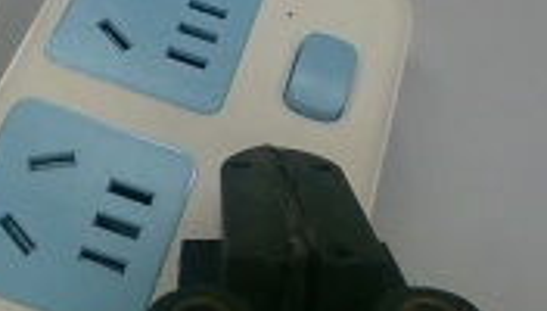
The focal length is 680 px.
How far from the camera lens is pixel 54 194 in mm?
108

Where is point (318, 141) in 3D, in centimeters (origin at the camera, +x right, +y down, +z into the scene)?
(0.8, -0.2, 12.4)

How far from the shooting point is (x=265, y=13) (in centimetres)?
13.5

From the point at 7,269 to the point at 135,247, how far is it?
0.79 inches

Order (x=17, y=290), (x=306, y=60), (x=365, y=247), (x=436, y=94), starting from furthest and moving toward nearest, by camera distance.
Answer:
(x=436, y=94)
(x=306, y=60)
(x=17, y=290)
(x=365, y=247)

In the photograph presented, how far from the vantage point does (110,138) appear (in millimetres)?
115

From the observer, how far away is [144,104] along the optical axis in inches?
4.71

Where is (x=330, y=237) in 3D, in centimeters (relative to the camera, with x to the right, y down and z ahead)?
(0.6, 1.0, 7.9)

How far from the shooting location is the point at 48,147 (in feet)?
0.367

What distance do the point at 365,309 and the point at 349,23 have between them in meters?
0.076

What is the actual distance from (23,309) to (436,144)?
10.4cm

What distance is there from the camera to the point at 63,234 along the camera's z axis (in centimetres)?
10.6

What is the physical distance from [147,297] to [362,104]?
5.4 cm

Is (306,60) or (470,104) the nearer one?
(306,60)

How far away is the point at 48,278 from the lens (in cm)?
10.2

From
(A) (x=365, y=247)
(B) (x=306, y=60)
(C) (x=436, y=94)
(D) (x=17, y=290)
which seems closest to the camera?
(A) (x=365, y=247)

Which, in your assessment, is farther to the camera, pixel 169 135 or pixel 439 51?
pixel 439 51

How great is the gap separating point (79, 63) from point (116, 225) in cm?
3.2

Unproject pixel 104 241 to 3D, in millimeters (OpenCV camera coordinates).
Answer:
(-27, 14, 107)

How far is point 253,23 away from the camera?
0.436 ft

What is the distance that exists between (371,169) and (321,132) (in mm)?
11

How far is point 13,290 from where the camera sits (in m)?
0.100
